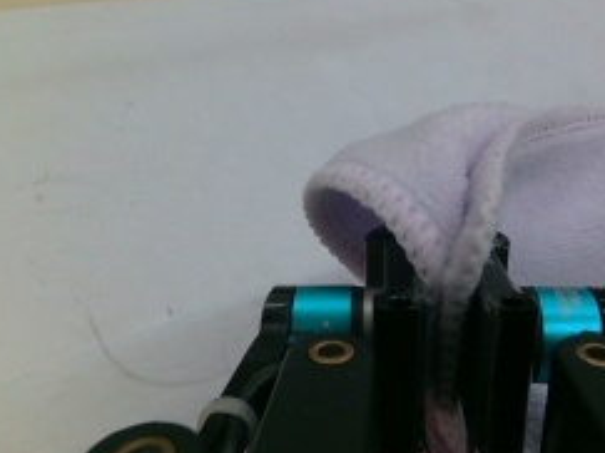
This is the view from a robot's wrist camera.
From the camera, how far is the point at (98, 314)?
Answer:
0.18 m.
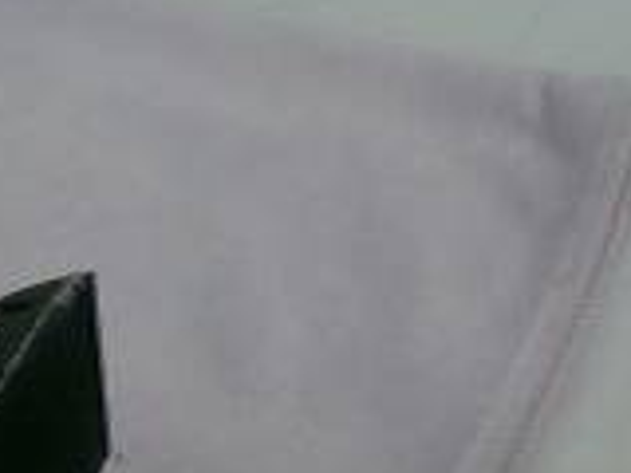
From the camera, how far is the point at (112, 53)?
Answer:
0.30 m.
